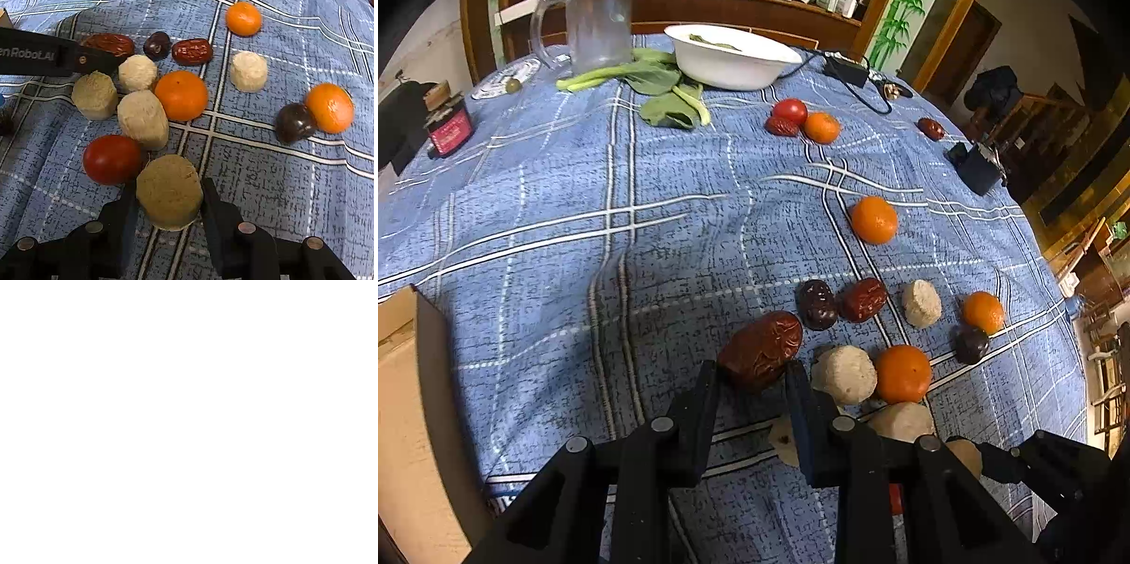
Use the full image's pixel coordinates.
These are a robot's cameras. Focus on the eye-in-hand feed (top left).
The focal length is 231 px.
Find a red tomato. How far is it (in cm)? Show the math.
Pixel: (112, 159)
Endpoints: (113, 185), (116, 134)
Apparent size = sqrt((116 - 113)^2 + (185 - 134)^2) = 51 px
True size: about 2.7 cm
Depth = focal length * true size / apparent size = 231 * 2.7 / 51 = 12.2 cm
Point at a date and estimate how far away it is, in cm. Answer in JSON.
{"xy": [111, 43], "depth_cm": 17.4}
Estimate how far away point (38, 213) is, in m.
0.125
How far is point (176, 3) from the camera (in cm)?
21.3
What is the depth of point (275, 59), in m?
0.174
